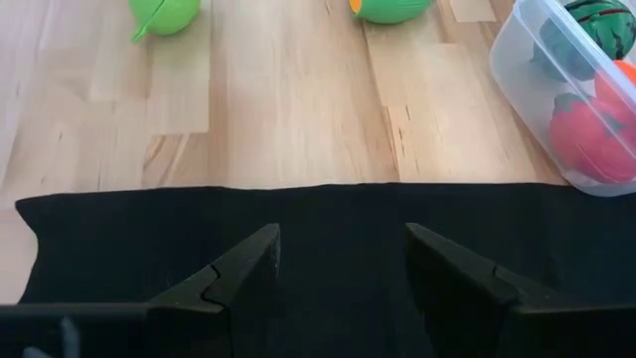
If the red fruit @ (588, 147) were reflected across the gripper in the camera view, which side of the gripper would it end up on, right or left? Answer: Left.
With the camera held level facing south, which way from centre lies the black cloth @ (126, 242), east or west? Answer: East.
